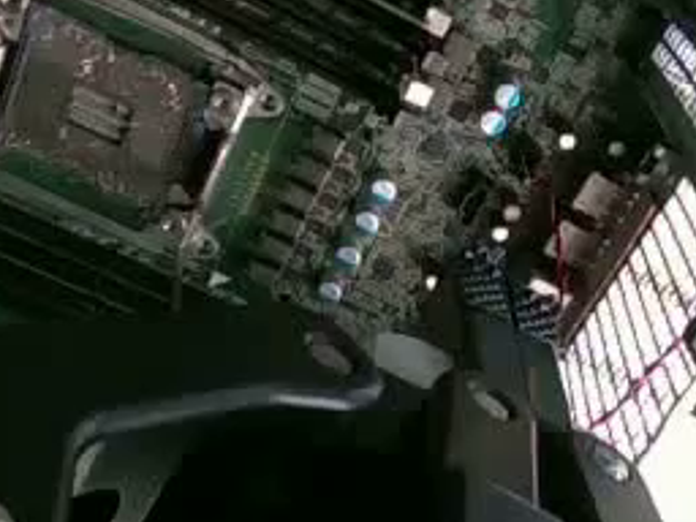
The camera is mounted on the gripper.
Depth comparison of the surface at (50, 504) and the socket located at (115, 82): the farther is the socket located at (115, 82).
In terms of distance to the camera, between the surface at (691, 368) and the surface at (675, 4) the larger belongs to the surface at (675, 4).
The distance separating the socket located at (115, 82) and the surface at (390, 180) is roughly 0.092m.
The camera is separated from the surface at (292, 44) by 0.344m.
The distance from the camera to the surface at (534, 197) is 0.354m.
